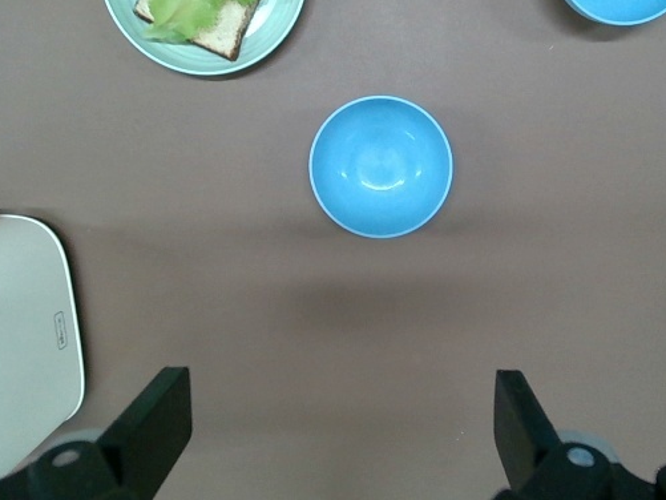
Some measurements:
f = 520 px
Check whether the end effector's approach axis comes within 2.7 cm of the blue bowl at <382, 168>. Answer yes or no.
no
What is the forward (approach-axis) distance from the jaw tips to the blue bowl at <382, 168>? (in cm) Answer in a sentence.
For the fingertips to be even with the blue bowl at <382, 168>, the arm must advance 37.7 cm.
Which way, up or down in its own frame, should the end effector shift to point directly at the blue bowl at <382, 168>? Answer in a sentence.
In the gripper's own frame, the vertical direction toward the blue bowl at <382, 168> is up.
